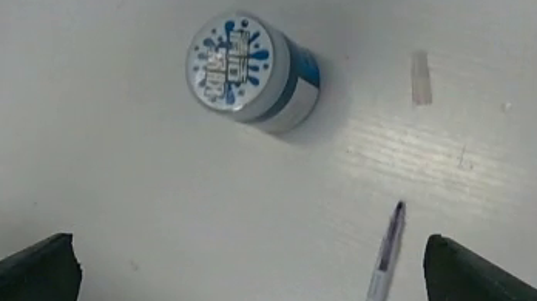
How deep is the silver pen relative to the fingertips, in the gripper's pointing direction?
Looks like 10.5 cm.

Camera view: the silver pen left or right of the gripper?
Right, judging by the image.

